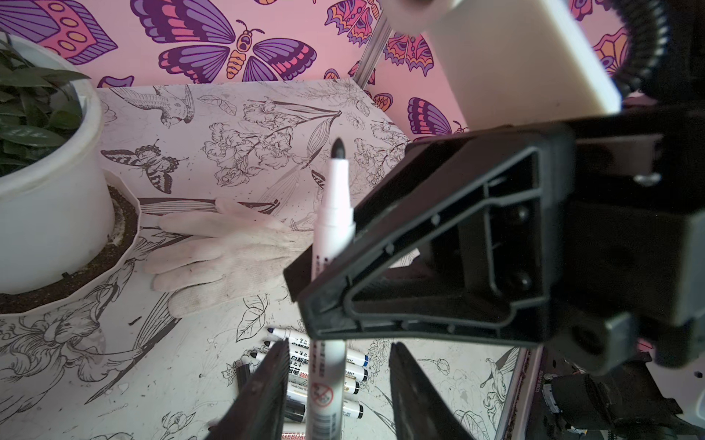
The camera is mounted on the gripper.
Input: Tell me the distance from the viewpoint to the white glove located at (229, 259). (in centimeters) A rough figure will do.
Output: I'd say 31 centimeters.
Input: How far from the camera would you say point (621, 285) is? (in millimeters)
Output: It's 66 millimeters away.
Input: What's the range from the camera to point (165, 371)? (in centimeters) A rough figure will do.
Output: 23 centimeters, roughly.
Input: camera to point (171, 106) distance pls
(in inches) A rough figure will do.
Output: 16 inches or so.
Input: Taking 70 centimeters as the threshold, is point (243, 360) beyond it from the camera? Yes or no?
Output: no
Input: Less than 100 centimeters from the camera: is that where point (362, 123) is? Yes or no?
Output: yes
